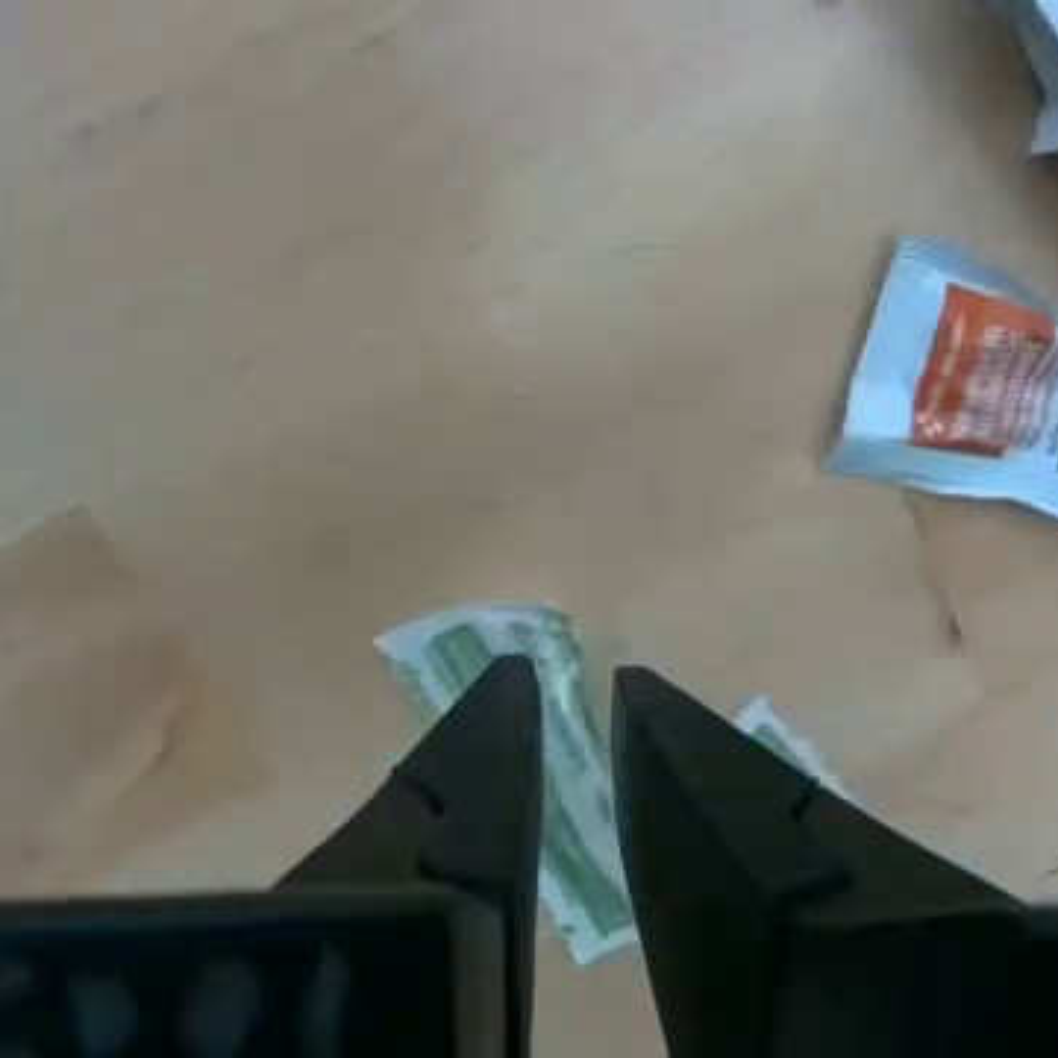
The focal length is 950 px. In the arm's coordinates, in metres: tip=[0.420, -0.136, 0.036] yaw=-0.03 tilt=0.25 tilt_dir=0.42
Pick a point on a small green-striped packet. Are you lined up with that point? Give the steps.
Small green-striped packet: pixel (442, 648)
Where the gripper would land: (537, 636)
Offset right in the picture ≈ -0.013 m
Offset up in the picture ≈ -0.001 m
Picture right, in the arm's axes = (cos(yaw), sin(yaw)) = (cos(-0.03), sin(-0.03)) = (1.000, -0.030)
Picture up, in the arm's axes = (-sin(yaw), cos(yaw)) = (0.030, 1.000)
Move = offset right × picture right + offset up × picture up = -0.013 × (1.000, -0.030) + (-0.001) × (0.030, 1.000) = (-0.013, -0.001) m
New position = tip + move = (0.420, -0.136) + (-0.013, -0.001) = (0.407, -0.137) m
Length of the move = √((-0.013)² + (-0.001)²) = 0.013 m
Lined up (within 0.02 m)? 0.013 < 0.02, so yes
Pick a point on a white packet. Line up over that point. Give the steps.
White packet: pixel (1050, 409)
Where the gripper would land: (537, 636)
Offset right in the picture ≈ 0.070 m
Offset up in the picture ≈ 0.030 m
Picture right, in the arm's axes = (cos(yaw), sin(yaw)) = (cos(-0.03), sin(-0.03)) = (1.000, -0.030)
Picture up, in the arm's axes = (-sin(yaw), cos(yaw)) = (0.030, 1.000)
Move = offset right × picture right + offset up × picture up = 0.070 × (1.000, -0.030) + 0.030 × (0.030, 1.000) = (0.071, 0.028) m
New position = tip + move = (0.420, -0.136) + (0.071, 0.028) = (0.491, -0.108) m
Length of the move = √(0.071² + 0.028²) = 0.076 m
Lined up to begin with (within 0.02 m)? 0.076 ≥ 0.02, so no
